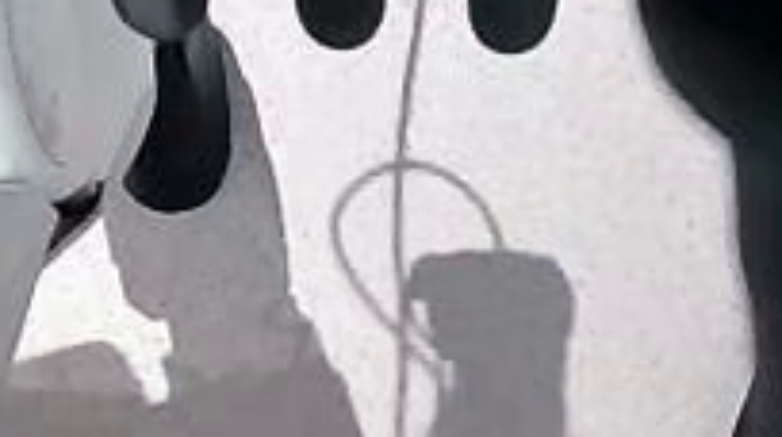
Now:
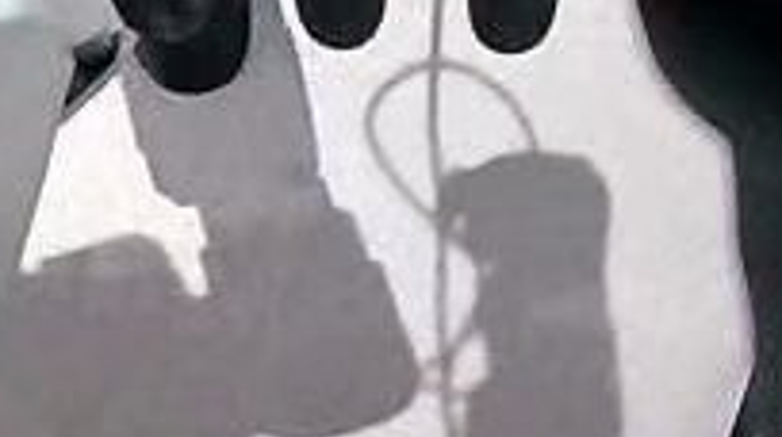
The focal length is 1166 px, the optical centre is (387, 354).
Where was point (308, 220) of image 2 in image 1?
[273, 331]
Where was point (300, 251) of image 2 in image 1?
[263, 361]
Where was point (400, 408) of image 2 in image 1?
out of view
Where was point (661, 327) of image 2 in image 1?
out of view
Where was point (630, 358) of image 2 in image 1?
out of view
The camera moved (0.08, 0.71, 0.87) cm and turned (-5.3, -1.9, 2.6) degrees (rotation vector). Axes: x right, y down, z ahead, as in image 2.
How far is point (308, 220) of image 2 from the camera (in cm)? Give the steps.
Match in image 1: (273, 331)
Lens distortion: small
With the camera's turn undone = (273, 331) rotated by (5.3, 1.9, -2.6) degrees = (308, 227)
Parallax in y = 227 - 220 = 7 px, too small to triangulate
Estimated depth ≈ 68.8 cm
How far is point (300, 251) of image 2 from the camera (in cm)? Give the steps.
Match in image 1: (263, 361)
Lens distortion: small
With the camera's turn undone = (263, 361) rotated by (5.3, 1.9, -2.6) degrees = (300, 258)
Parallax in y = 258 - 251 = 7 px, too small to triangulate
Estimated depth ≈ 69.5 cm
